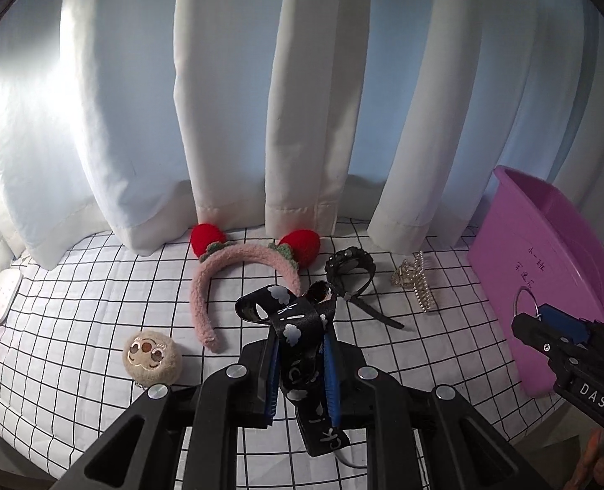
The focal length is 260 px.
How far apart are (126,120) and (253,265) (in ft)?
0.89

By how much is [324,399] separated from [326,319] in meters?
0.04

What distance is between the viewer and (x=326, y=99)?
0.836ft

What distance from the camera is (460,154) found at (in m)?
0.34

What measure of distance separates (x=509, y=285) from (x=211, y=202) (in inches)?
18.31

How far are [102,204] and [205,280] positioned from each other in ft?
0.67

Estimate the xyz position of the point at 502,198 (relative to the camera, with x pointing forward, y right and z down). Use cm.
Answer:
(29.7, 30.4, -7.5)

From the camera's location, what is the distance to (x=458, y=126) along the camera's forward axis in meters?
0.25

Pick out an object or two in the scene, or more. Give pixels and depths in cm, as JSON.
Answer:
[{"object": "black printed strap", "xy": [298, 335], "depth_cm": 10.7}]

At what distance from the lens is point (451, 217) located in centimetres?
40.0

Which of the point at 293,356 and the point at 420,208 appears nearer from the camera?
the point at 293,356

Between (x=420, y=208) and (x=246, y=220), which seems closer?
(x=420, y=208)

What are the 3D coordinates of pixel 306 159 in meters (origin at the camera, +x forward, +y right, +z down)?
(0.308, 0.006, -0.106)

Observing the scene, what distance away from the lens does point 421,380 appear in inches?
10.23

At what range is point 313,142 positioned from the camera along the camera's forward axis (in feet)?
0.96

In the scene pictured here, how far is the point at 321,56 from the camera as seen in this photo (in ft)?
0.70

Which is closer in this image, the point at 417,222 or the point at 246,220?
the point at 417,222

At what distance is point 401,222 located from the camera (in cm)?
35.8
